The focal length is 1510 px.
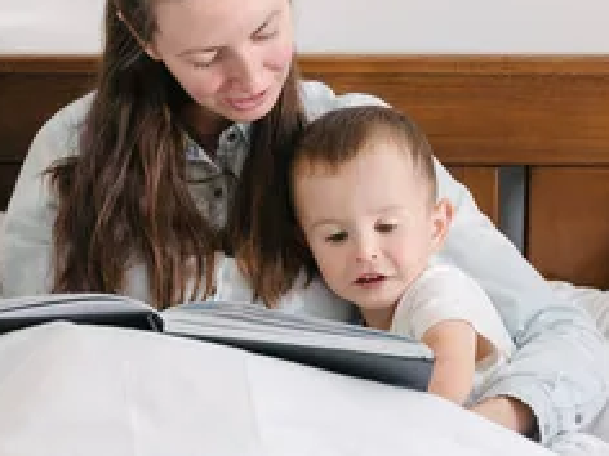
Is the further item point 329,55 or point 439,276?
point 329,55

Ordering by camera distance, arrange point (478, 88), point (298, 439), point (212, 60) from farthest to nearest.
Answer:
1. point (478, 88)
2. point (212, 60)
3. point (298, 439)

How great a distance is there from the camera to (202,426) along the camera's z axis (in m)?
1.17

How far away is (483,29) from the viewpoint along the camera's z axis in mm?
1955

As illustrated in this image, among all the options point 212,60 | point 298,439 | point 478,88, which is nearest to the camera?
point 298,439

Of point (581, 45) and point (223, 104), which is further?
point (581, 45)

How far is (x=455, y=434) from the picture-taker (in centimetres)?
126

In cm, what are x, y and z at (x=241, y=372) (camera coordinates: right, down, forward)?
(-5, 12, 123)

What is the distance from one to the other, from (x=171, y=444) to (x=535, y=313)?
64 centimetres

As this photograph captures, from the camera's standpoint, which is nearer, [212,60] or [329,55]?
[212,60]

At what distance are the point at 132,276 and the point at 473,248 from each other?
1.23 ft

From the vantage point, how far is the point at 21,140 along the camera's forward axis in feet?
6.13

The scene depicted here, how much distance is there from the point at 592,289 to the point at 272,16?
61 cm

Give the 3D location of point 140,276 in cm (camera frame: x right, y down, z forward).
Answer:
(-18, 5, 164)

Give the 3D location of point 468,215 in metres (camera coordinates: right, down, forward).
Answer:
(0.18, -0.01, 1.70)

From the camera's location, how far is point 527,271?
1.70 meters

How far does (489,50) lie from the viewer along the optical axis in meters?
1.96

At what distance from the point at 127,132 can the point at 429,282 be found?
14.3 inches

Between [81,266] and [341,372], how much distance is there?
44 centimetres

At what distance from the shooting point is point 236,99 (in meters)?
1.52

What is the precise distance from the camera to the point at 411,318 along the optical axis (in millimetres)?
1552

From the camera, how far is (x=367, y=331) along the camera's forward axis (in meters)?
1.30

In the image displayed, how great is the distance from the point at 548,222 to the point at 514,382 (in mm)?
399
